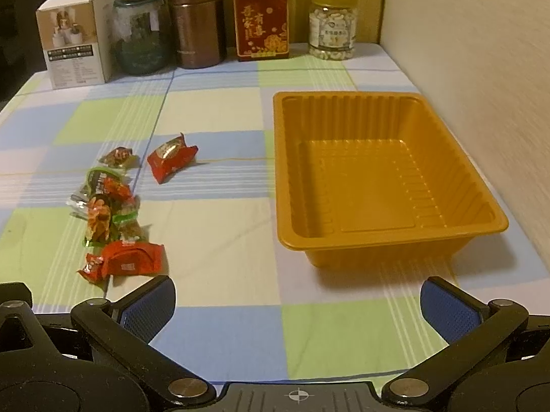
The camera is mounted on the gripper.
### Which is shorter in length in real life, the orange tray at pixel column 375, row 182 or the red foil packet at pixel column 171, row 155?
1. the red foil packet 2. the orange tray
1.

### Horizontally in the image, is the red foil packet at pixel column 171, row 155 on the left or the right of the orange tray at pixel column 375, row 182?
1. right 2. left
2.

